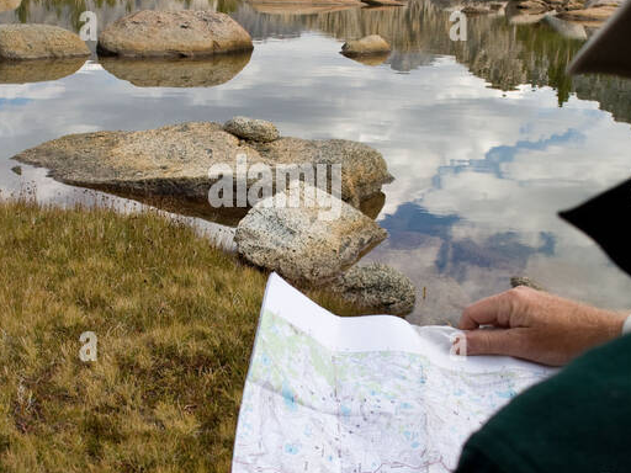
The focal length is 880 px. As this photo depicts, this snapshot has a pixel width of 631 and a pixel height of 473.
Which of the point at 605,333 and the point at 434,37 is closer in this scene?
the point at 605,333

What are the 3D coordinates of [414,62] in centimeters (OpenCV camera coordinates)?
(315, -559, 2857)

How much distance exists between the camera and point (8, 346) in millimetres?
6100

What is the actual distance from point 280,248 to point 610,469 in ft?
26.6

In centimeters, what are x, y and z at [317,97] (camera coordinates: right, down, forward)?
(2, -334, 2132)

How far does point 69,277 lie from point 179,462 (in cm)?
328

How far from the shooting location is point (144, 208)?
11473mm

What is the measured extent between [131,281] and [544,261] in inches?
196

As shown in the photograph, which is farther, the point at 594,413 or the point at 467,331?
the point at 467,331

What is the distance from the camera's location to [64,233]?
901cm

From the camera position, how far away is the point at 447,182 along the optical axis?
13.8m

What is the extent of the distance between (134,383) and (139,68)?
70.8ft

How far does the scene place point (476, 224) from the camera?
11.6m

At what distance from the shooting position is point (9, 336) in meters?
6.24

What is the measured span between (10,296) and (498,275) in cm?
528

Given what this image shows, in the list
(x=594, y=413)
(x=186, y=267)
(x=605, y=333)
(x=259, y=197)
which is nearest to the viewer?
(x=594, y=413)

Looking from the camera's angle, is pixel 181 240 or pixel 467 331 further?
pixel 181 240

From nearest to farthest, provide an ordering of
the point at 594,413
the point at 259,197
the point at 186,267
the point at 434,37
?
the point at 594,413 → the point at 186,267 → the point at 259,197 → the point at 434,37

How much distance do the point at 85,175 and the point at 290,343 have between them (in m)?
10.6

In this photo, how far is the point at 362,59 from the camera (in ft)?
95.5

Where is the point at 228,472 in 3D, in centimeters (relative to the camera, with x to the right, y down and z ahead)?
(-48, 129, 478)

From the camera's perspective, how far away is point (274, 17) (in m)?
46.8

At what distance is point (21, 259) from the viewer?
818cm
